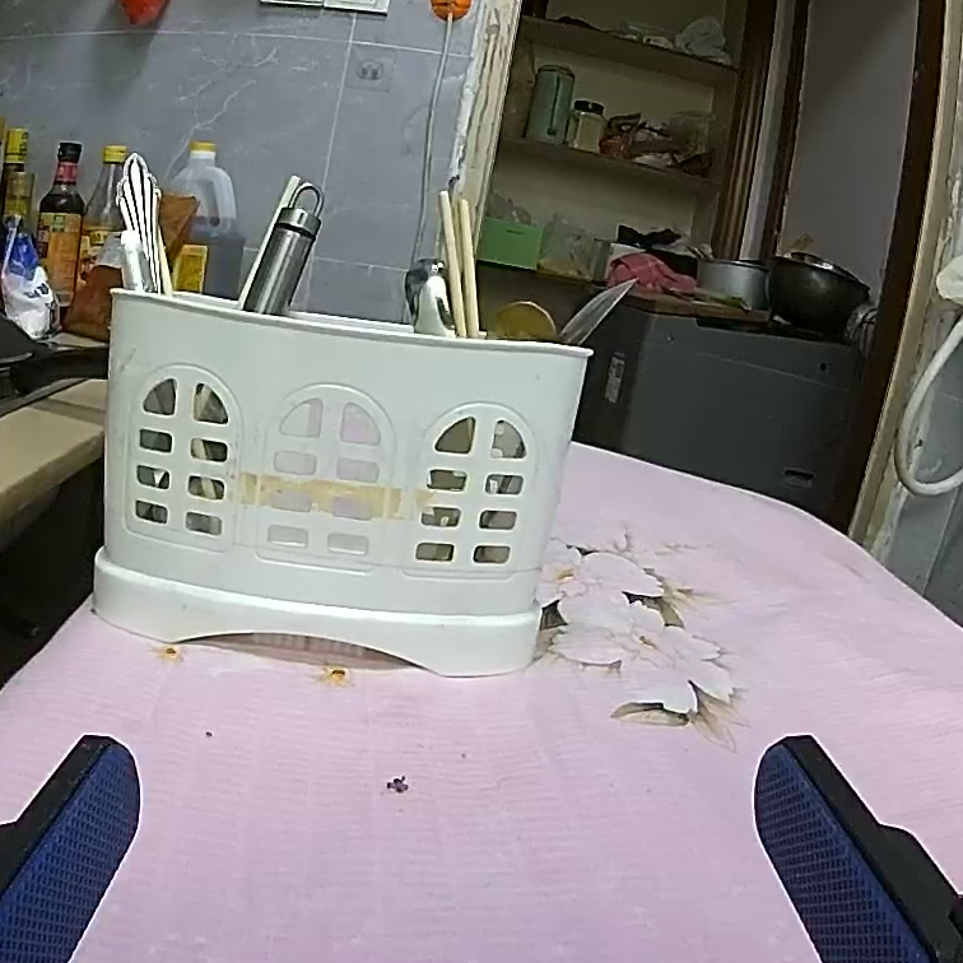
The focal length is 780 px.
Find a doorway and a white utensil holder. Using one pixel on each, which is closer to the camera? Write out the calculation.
Doorway: at (727, 55), depth ~ 192.3 cm
White utensil holder: at (353, 480), depth ~ 27.3 cm
Compare the depths: 27.3 < 192.3
Closer to the camera: white utensil holder
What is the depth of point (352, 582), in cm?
28.5
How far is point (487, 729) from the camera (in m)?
0.267
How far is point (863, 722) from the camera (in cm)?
30.5
